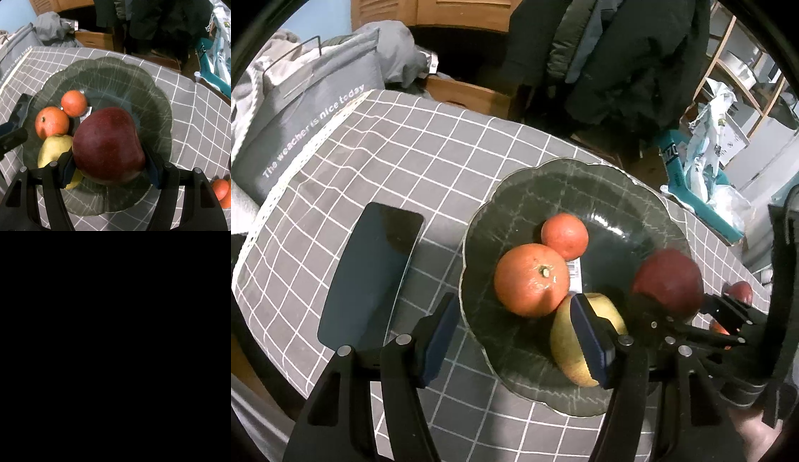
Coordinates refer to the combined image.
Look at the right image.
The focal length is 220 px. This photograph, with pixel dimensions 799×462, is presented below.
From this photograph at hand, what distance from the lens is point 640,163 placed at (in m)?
0.543

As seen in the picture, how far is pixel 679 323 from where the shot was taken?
103 mm

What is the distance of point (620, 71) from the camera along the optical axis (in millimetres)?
292

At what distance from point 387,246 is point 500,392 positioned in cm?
16.9

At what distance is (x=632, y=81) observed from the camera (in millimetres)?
370

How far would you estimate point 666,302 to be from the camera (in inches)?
4.96

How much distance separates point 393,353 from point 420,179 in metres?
0.210

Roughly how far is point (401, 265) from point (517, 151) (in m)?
0.186

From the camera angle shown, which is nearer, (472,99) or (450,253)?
(450,253)

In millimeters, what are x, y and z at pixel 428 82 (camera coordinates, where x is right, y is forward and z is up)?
(-295, 569, 548)

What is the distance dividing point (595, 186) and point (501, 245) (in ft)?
0.457

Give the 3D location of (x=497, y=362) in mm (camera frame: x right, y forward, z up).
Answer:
(-13, 163, -104)

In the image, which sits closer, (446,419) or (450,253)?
(446,419)

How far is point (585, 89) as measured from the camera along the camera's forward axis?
34.9 centimetres

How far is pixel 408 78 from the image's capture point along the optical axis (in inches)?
17.41

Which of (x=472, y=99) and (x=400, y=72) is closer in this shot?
(x=400, y=72)

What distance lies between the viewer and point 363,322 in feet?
0.488
